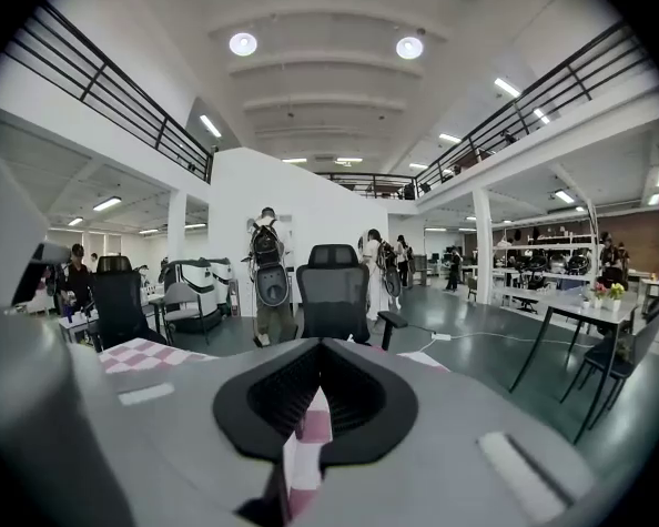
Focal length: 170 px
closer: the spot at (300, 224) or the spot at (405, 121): spot at (300, 224)
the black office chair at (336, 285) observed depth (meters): 1.18
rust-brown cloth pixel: Not found.
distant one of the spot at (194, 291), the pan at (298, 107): Can't see any pan.
